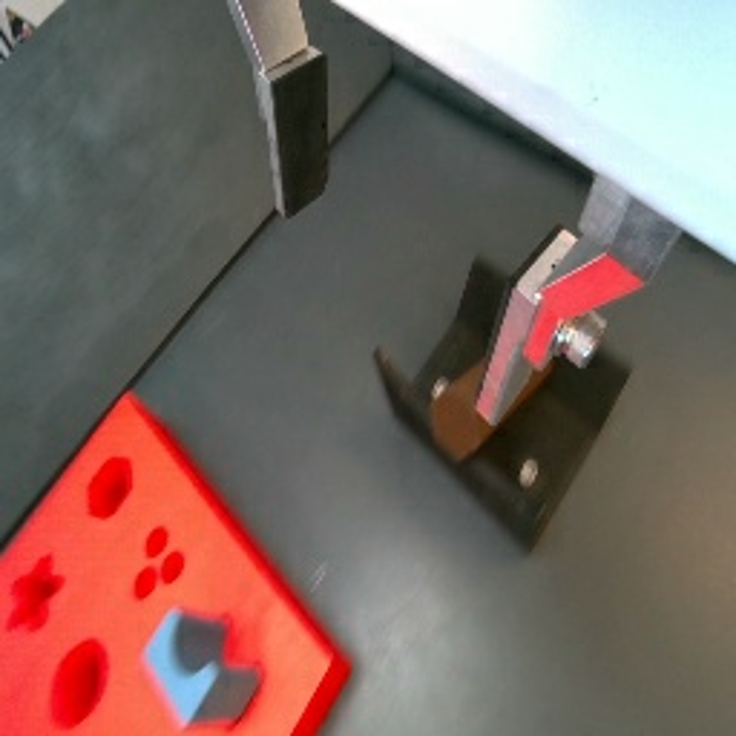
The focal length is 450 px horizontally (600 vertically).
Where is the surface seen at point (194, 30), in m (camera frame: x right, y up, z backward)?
(-0.151, 0.233, -0.406)

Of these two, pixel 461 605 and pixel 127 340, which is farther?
pixel 127 340

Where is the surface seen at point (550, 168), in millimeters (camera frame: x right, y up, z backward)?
(168, 134, -394)

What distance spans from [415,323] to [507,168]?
5.66 inches

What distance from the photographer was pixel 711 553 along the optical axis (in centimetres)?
26.5

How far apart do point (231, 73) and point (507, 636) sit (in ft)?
1.379

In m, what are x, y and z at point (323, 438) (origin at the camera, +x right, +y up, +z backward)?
(-0.028, -0.040, -0.354)

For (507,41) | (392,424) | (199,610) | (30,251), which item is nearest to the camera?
(507,41)

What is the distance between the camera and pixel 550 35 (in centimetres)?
7.0

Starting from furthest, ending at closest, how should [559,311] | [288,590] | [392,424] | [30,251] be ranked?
1. [30,251]
2. [392,424]
3. [288,590]
4. [559,311]

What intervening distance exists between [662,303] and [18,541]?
0.491 m

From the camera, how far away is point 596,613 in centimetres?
26.8

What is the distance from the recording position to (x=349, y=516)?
32.7cm

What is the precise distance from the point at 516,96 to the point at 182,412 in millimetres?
374

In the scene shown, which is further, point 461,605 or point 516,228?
point 516,228

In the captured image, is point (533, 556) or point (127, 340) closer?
point (533, 556)

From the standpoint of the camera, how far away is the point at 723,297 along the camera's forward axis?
317mm

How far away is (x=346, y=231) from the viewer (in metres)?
0.424

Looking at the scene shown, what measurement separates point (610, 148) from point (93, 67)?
1.466 feet

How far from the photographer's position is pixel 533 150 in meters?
0.405

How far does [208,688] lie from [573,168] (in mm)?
397

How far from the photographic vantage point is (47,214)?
381mm

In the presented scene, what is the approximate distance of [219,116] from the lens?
421 millimetres
